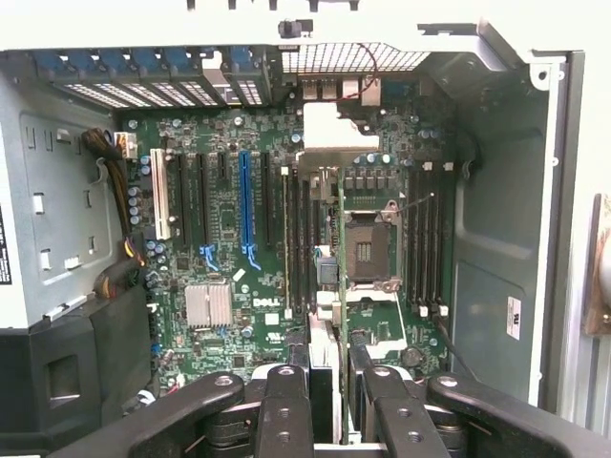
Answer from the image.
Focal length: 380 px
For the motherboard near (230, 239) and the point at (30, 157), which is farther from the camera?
The motherboard near (230, 239).
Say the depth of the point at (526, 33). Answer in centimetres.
21.6 centimetres.
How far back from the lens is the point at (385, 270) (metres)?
0.381 metres.
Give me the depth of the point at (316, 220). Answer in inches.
14.6 inches.
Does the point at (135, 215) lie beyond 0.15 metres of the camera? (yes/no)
Yes.
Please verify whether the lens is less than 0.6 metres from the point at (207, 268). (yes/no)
Yes.
